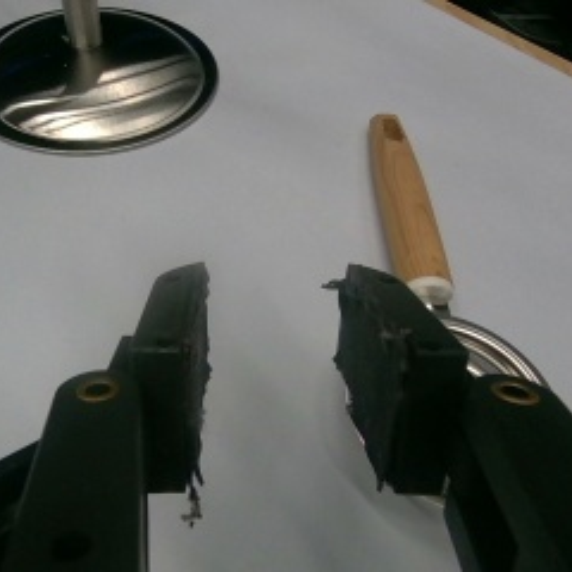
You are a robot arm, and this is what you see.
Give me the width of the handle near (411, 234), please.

About 2.1 cm

